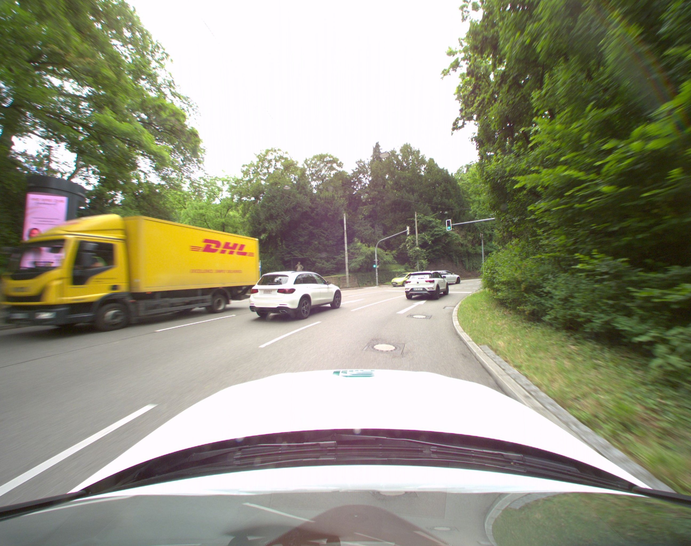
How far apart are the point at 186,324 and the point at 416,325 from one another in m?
6.90

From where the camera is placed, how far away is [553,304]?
16.3ft

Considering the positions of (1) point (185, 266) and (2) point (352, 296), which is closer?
(1) point (185, 266)

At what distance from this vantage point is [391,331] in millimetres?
6785

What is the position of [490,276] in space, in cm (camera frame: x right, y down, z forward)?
(440, 14, 813)

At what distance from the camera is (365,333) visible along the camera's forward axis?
6.70 metres

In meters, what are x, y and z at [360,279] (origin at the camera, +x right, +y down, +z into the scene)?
(1.33, 1.03, 32.81)

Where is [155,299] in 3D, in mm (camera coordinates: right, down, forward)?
(-6211, 882, 8260)

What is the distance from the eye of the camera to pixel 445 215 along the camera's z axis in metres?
39.4

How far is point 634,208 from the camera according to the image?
3.40 meters

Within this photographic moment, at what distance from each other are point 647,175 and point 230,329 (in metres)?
8.43

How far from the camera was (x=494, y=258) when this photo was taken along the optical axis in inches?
342

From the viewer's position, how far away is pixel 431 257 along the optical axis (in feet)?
120

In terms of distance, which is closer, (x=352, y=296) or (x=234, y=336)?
(x=234, y=336)

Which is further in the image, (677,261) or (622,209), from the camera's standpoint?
(677,261)

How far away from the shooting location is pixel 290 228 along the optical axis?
36.8 m

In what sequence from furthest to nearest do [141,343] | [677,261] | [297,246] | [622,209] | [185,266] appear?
[297,246] > [185,266] > [141,343] > [677,261] > [622,209]

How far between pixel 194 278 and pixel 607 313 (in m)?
10.8

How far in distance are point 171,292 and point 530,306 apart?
10079 mm

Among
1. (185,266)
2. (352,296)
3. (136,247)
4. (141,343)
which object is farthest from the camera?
(352,296)

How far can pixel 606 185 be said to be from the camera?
3.45 meters

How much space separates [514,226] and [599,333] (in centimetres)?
462

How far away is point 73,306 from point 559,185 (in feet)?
36.2
